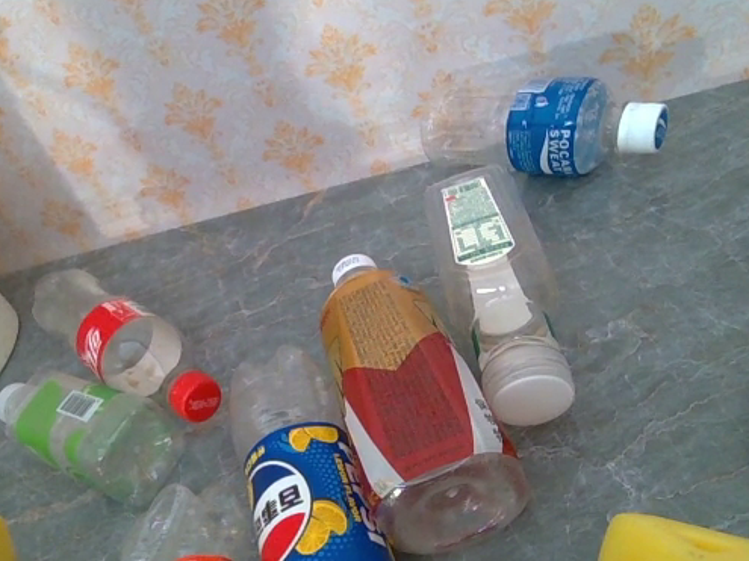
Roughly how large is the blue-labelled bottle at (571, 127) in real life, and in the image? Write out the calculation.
Physical size ≈ 16.2 cm
Edges: (422, 127), (666, 127)
Size in the image = 666 − 422 = 244 px
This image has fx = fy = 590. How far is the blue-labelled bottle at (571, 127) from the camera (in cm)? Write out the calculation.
Distance = focal length × physical size / size in the image = 590 × 16.2 / 244 = 39.2 cm
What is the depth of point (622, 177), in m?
0.395
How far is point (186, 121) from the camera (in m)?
0.536
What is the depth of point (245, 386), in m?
0.313
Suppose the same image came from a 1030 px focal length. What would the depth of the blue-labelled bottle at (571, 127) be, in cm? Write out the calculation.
Distance = focal length × physical size / size in the image = 1030 × 16.2 / 244 = 68.4 cm
